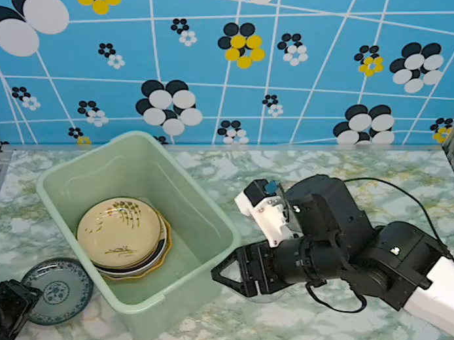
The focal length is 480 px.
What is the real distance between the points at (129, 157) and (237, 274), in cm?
33.2
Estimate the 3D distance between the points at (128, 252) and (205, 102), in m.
0.422
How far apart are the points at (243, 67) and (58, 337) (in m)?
0.695
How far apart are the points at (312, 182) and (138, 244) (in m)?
0.515
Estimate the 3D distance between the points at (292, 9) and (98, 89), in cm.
47.0
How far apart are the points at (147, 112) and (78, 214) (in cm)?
32.4
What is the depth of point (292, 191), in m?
0.577
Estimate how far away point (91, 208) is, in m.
1.034
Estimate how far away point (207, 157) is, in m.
1.216
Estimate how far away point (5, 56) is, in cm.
105.7
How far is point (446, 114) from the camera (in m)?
1.184
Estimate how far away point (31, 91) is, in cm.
114.4
